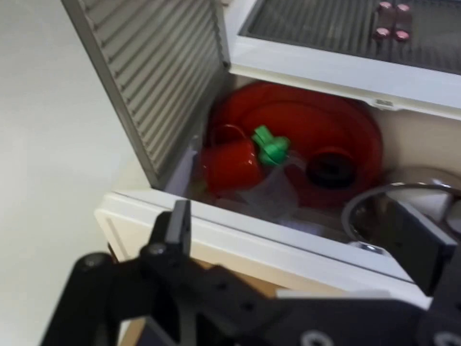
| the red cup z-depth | 20.9 inches. |
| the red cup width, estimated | 3.4 inches. |
